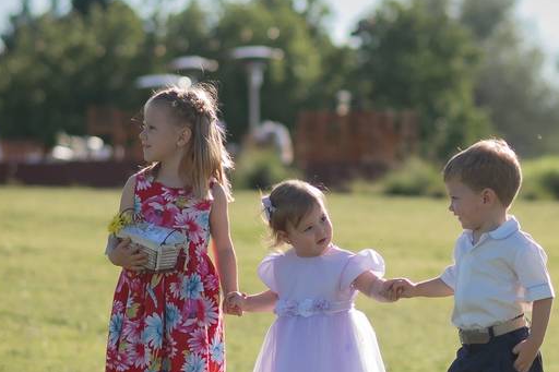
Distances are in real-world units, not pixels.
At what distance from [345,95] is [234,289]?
32.1 meters

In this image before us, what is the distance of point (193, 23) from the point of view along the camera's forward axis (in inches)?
2305

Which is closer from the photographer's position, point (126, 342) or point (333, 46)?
point (126, 342)

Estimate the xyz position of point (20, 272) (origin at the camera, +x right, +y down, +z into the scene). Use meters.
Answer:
(-2.74, 0.91, 14.58)

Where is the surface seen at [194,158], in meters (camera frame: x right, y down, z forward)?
(-0.39, -0.12, 6.29)

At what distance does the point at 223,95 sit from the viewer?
53570 mm

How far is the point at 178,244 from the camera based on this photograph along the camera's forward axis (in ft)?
20.2

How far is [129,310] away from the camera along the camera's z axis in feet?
20.4

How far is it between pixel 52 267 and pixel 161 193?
29.3 ft

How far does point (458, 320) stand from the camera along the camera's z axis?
558cm

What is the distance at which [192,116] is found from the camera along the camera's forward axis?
629 centimetres

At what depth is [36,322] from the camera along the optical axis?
40.3ft

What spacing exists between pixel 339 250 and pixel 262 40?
2025 inches

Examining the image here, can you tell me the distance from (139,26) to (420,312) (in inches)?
1815

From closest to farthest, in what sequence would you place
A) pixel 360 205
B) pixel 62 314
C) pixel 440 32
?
pixel 62 314 < pixel 360 205 < pixel 440 32

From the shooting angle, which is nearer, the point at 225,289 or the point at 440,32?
the point at 225,289

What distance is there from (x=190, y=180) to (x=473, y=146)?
4.52ft

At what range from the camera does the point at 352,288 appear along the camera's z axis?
6.05 m

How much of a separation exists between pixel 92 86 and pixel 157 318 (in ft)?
174

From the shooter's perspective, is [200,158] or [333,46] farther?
[333,46]

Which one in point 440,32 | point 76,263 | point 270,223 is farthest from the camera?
point 440,32

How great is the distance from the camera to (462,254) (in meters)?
5.64

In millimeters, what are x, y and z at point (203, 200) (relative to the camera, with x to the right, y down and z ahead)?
(-347, 65, 6299)
